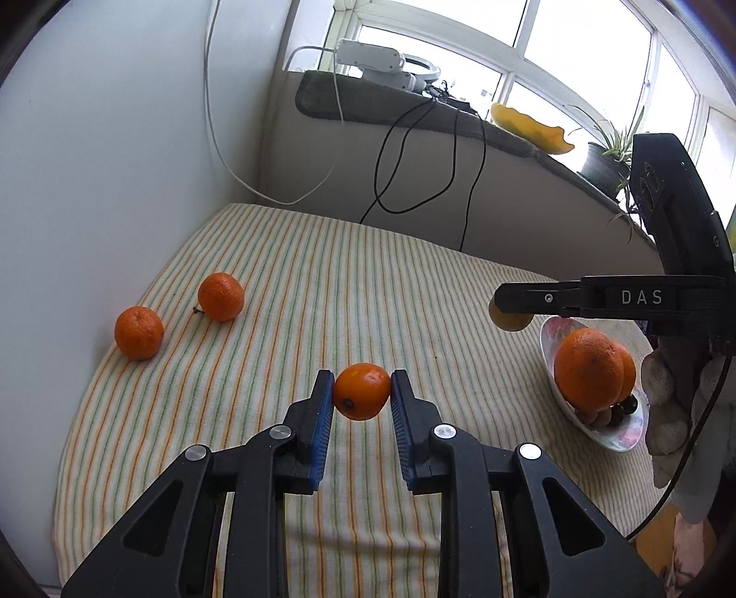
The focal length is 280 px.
Q1. Depth to pixel 583,429, please. Report lengths in cm. Answer in a sentence.
A1. The distance between the lens and pixel 583,429 is 15.6 cm.

Q2. Depth to pixel 374,527, please. Report lengths in cm. Answer in a sentence.
A2. The distance between the lens and pixel 374,527 is 11.8 cm.

Q3. Depth to pixel 380,442, please. Report lengths in cm. Answer in a sentence.
A3. The distance between the lens and pixel 380,442 is 16.1 cm.

Q4. Depth to pixel 195,411, please. Report lengths in cm. Answer in a sentence.
A4. The distance between the lens and pixel 195,411 is 14.2 cm.

Q5. Depth to pixel 428,357, please. Report lengths in cm. Answer in a sentence.
A5. The distance between the lens and pixel 428,357 is 22.7 cm.

Q6. Depth to pixel 238,411, please. Report lengths in cm. Answer in a sentence.
A6. The distance between the lens and pixel 238,411 is 15.2 cm.

Q7. Work out how far pixel 271,124 is from the camera's viewpoint. Report lengths in cm. Answer in a sentence.
A7. Pixel 271,124 has a depth from the camera of 38.5 cm.

